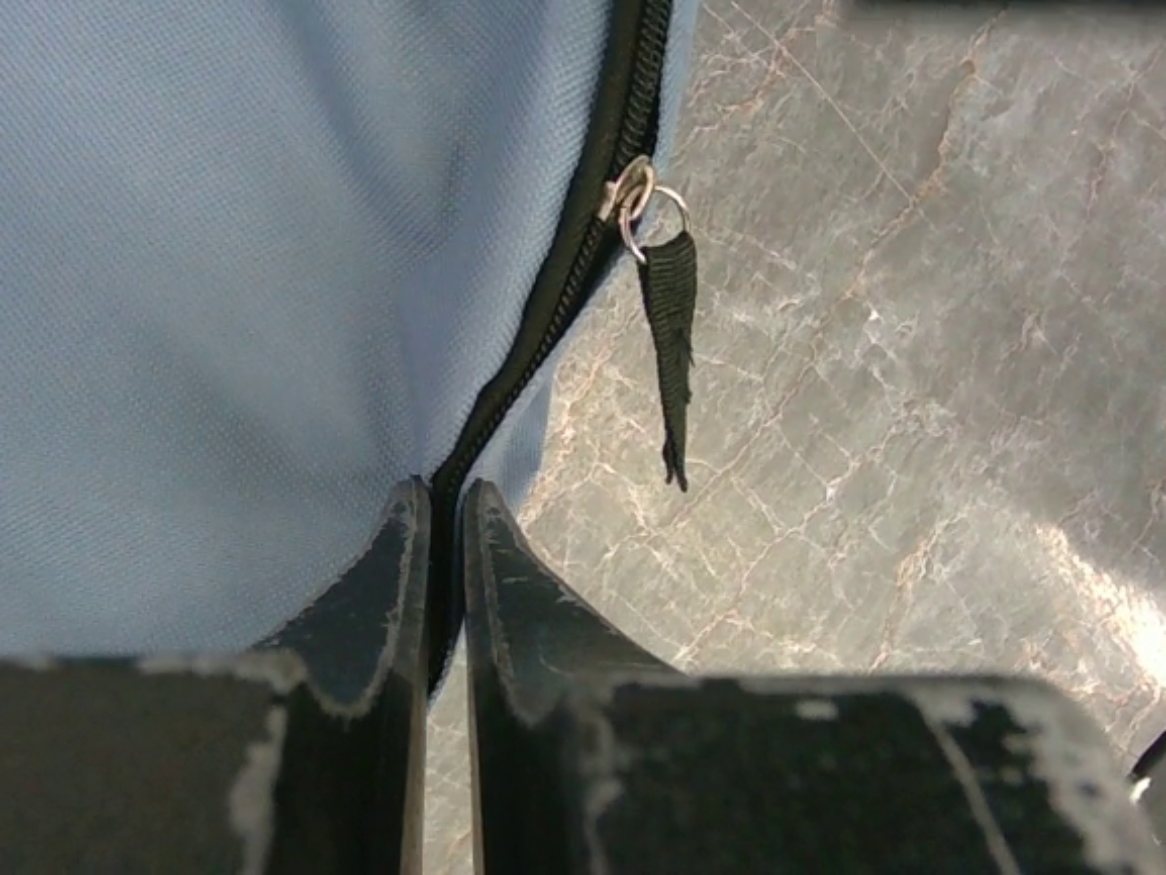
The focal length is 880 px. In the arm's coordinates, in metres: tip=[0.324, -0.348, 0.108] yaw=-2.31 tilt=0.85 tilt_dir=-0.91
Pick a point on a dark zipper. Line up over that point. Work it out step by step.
Dark zipper: at (583, 257)
Spot straight below the gripper: (432, 484)
Offset right in the image ≈ 0.017 m
Offset up in the image ≈ 0.040 m
Image right, in the arm's axes = (cos(yaw), sin(yaw)) = (cos(-2.31), sin(-2.31)) = (-0.674, -0.739)
Image up, in the arm's axes = (-sin(yaw), cos(yaw)) = (0.739, -0.674)
Move = offset right × image right + offset up × image up = 0.017 × (-0.674, -0.739) + 0.040 × (0.739, -0.674) = (0.018, -0.040) m
New position = tip + move = (0.324, -0.348) + (0.018, -0.040) = (0.342, -0.388) m
Length of the move = √(0.018² + (-0.040)²) = 0.044 m
Lined up before moving (within 0.02 m)? 0.044 ≥ 0.02, so no
